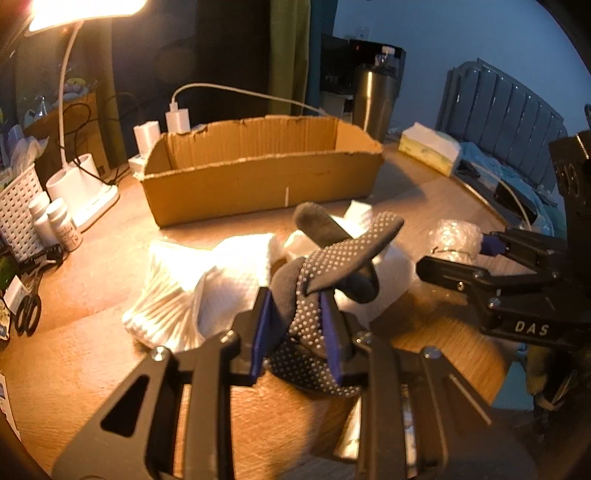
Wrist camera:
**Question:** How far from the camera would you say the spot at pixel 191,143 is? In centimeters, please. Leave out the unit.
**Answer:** 26.9

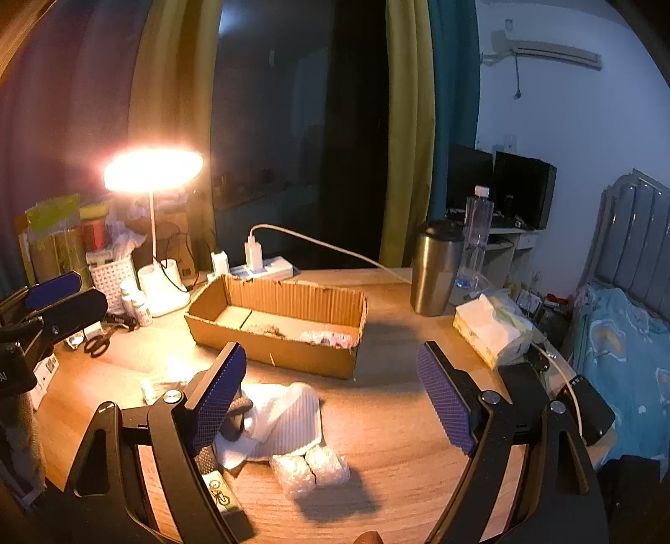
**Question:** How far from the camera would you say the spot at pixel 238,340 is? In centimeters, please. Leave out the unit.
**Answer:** 32.8

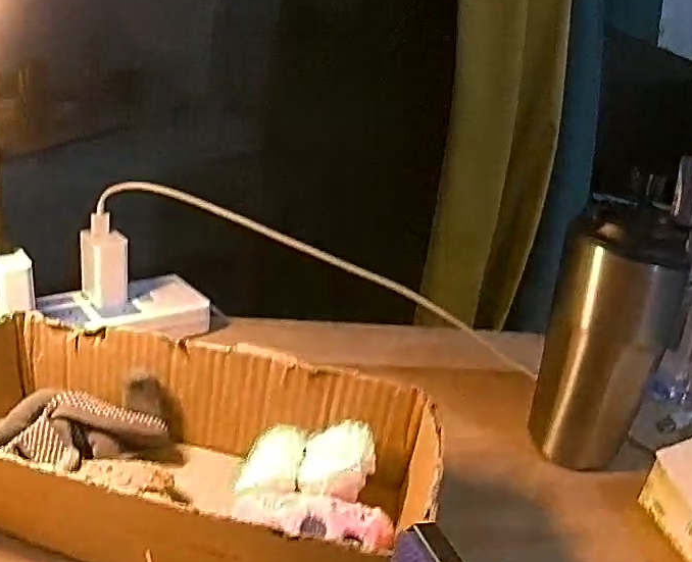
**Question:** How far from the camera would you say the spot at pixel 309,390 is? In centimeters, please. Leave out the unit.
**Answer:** 34.5

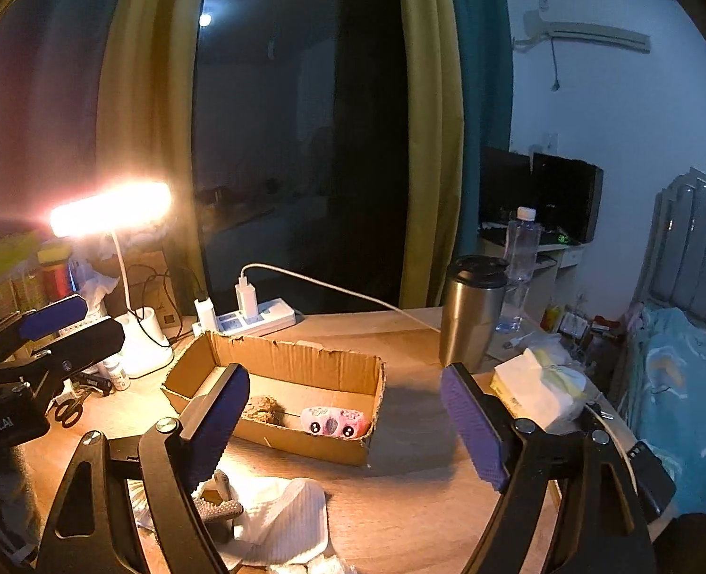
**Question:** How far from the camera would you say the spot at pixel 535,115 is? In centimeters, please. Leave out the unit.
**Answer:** 143.5

